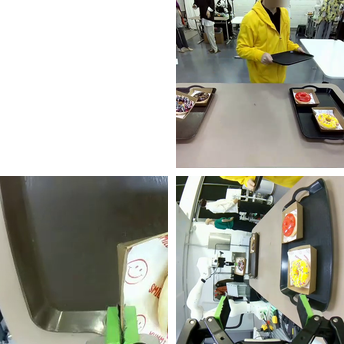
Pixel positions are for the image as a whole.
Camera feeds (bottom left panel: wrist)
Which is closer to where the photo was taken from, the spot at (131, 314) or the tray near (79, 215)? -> The closer one is the spot at (131, 314).
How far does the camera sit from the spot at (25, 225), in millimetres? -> About 304 millimetres.
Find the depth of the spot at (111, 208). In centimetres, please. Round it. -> Looks like 28 centimetres.
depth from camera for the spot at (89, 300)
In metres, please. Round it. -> About 0.33 metres from the camera.
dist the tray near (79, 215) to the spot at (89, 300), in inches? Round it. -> Best guess: 5 inches.
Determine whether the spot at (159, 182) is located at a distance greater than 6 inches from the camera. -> yes
